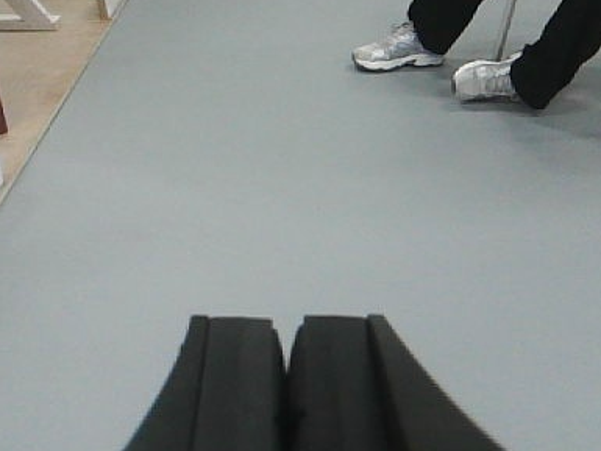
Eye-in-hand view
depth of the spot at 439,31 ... 7 ft
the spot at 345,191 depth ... 6 ft
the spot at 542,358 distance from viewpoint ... 5 ft
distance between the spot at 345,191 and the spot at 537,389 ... 2 ft
